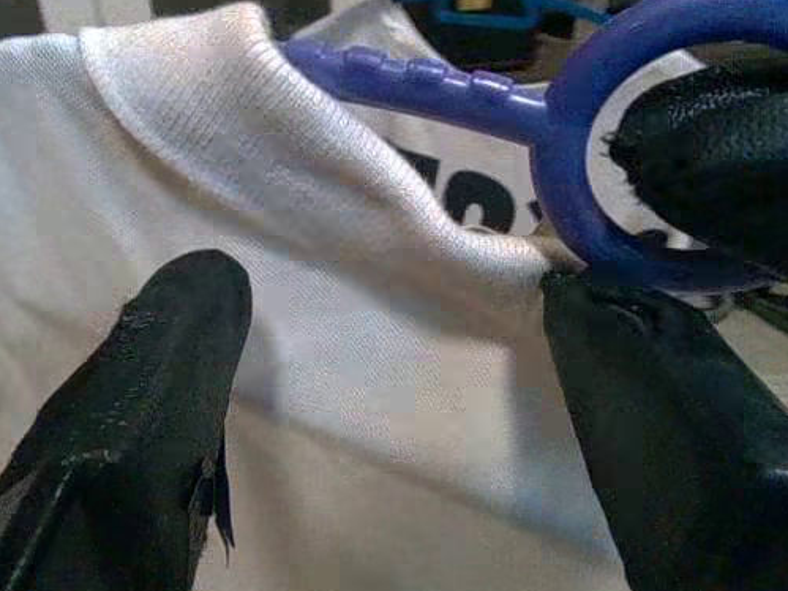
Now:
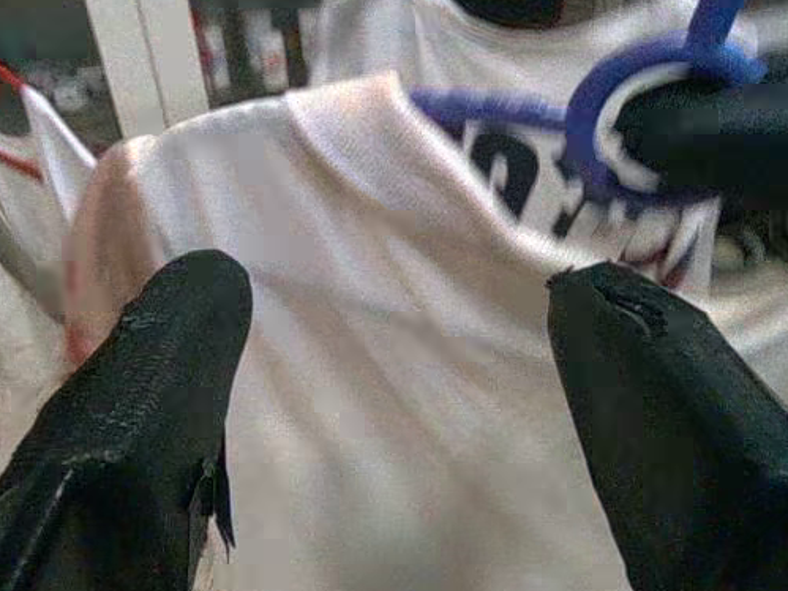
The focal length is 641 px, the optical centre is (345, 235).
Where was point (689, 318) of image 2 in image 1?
on the gripper
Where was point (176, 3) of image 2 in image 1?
hidden
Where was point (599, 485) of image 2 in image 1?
on the gripper
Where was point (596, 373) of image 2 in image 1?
on the gripper
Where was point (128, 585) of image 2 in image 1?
on the gripper
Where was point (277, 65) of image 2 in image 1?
hidden
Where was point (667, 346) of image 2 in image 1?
on the gripper
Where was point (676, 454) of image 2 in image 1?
on the gripper
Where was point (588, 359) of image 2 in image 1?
on the gripper
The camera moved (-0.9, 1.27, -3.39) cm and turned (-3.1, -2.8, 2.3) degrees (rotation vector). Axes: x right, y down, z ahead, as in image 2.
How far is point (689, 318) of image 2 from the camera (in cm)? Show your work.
In image 1: it moves with the camera, so can't triangulate
Depth by eye: about 7.6 cm
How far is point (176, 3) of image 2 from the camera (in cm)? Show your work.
In image 1: hidden, so can't triangulate
Depth by eye: about 82.8 cm
